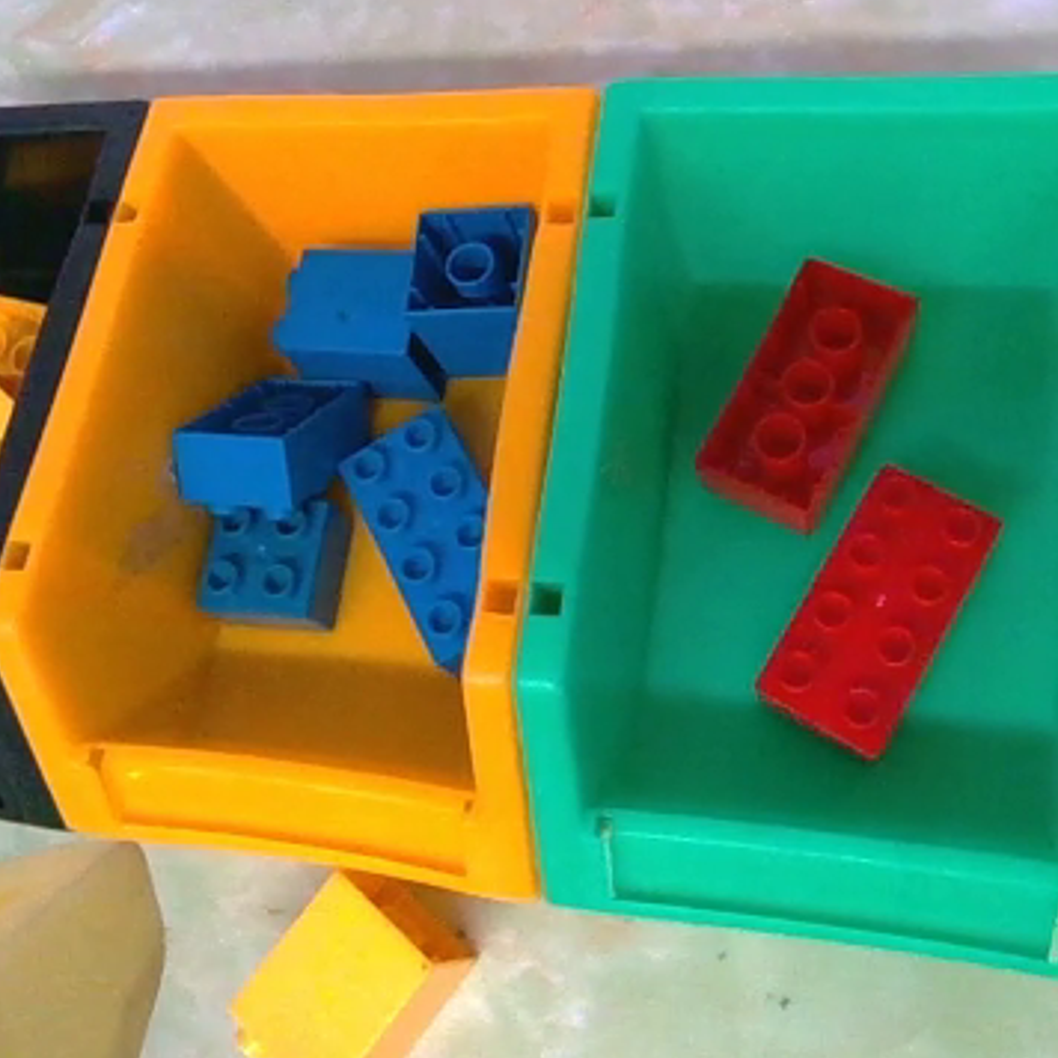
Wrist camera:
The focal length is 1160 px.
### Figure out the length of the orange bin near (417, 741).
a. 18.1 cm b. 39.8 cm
a.

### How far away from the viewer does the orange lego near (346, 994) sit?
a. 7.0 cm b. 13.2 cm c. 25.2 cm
c.

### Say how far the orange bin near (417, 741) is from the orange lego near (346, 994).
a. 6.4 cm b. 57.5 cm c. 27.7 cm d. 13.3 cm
a.

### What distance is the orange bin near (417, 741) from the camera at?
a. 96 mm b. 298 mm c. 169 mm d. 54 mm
b.

